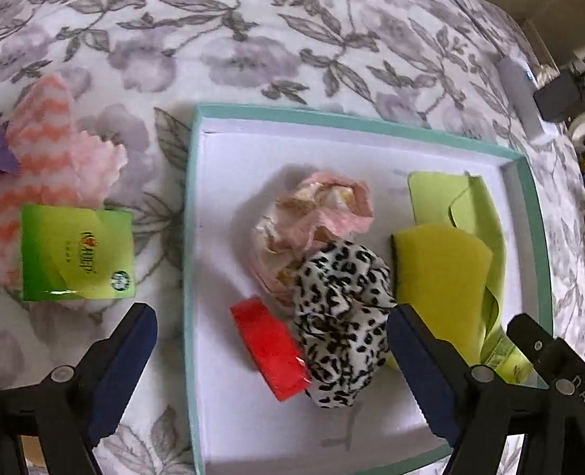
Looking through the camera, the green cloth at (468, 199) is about 0.25m away.
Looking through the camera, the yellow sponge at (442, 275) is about 0.19m away.
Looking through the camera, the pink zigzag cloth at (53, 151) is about 0.14m away.
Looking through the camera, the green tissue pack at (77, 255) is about 0.14m away.
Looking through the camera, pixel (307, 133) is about 0.21m away.
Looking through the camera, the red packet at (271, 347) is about 0.13m away.
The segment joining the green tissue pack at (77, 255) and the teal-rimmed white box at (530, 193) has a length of 0.36m.
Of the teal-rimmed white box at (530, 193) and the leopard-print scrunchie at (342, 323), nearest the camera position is the leopard-print scrunchie.
